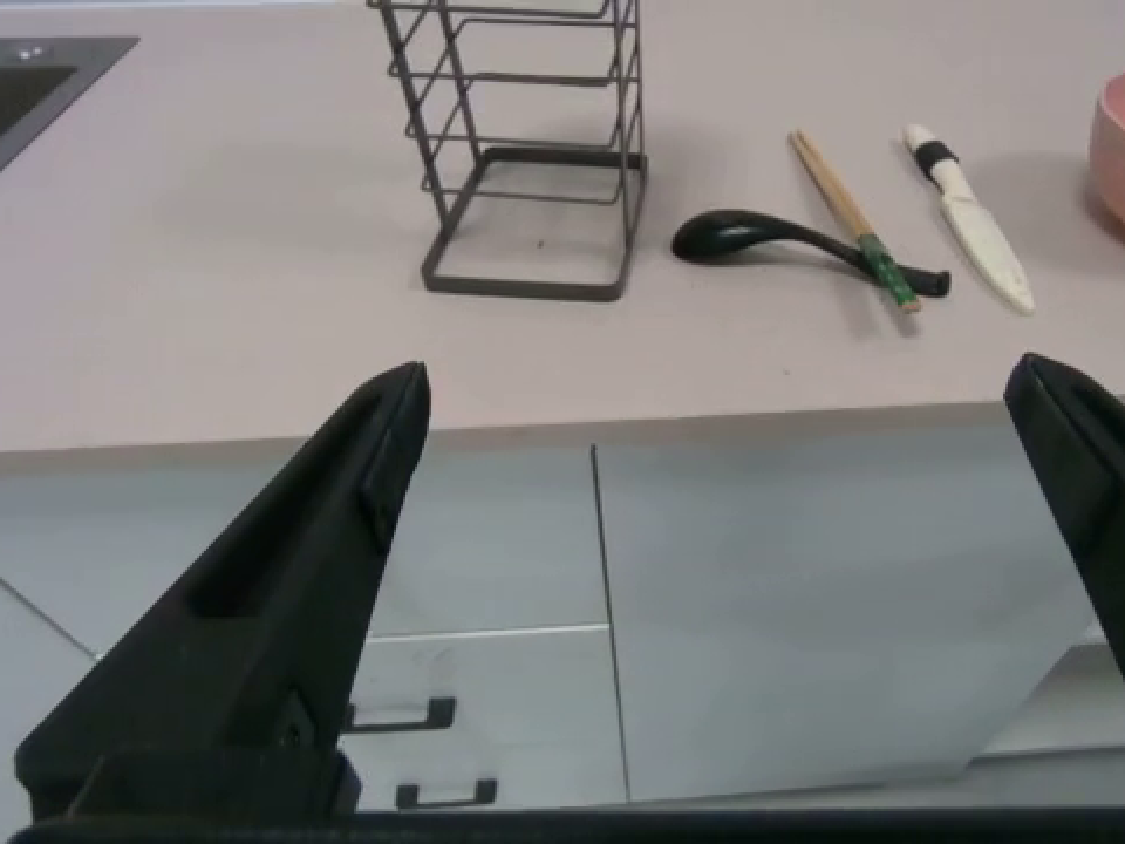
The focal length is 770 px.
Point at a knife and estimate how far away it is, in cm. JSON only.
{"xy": [971, 221], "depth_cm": 47.5}
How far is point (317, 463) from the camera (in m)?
0.099
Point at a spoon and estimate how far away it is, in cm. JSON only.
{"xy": [723, 233], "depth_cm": 44.7}
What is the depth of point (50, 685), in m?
0.556
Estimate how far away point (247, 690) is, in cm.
7.0
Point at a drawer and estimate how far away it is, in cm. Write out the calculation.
Pixel: (488, 718)
Endpoints: (356, 729), (618, 714)
Apparent size = sqrt((618 - 356)^2 + (729 - 714)^2) = 262 px
True size ≈ 21.9 cm
Distance = focal length * true size / apparent size = 770 * 21.9 / 262 = 64.4 cm
